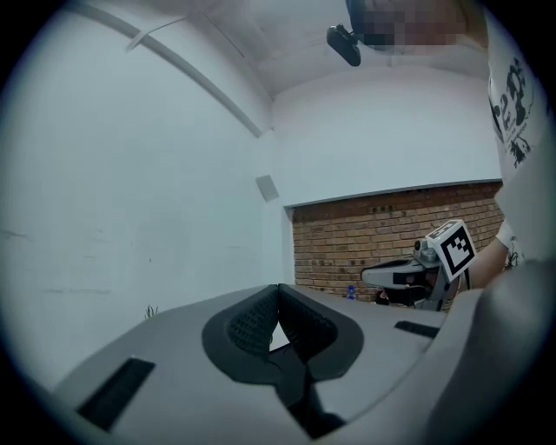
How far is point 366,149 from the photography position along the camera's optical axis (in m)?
0.988

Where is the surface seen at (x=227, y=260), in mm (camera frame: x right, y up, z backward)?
(-335, -255, -814)

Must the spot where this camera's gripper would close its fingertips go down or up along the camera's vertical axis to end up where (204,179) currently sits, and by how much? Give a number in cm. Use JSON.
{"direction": "up", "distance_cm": 31.1}

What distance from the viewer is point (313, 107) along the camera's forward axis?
1292mm

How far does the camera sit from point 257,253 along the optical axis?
43.62 inches

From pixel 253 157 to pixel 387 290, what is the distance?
133.2 centimetres

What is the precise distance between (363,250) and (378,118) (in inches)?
53.30

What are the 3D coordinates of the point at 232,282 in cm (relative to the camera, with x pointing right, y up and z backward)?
(-31.1, -41.2, -82.3)

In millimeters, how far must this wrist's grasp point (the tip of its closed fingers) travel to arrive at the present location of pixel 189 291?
718

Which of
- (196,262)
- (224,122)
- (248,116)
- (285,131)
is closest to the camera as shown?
(196,262)

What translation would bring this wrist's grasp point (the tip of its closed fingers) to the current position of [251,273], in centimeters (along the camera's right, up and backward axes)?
(-22.2, -36.4, -89.7)

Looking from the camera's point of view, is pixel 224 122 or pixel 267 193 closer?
pixel 224 122

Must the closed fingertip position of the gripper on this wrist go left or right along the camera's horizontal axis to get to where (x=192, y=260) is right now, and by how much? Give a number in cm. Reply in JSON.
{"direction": "left", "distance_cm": 46.0}

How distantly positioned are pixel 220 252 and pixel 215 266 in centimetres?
9.0

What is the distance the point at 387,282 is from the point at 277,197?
115.6 centimetres

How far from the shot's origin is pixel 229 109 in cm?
92.2

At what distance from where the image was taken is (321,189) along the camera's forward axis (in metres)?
1.140

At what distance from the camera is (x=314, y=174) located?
46.66 inches

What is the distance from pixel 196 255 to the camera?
63.3 cm

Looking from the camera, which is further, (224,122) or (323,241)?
(323,241)

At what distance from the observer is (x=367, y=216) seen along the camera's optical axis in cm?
106.3

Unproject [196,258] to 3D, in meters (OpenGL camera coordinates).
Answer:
(-0.440, -0.200, -0.631)

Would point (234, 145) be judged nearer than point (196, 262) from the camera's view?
No

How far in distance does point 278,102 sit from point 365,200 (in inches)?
72.15

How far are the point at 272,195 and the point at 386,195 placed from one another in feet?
3.550

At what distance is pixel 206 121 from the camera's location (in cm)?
71.9

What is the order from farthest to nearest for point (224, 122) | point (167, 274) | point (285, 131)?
point (285, 131)
point (224, 122)
point (167, 274)
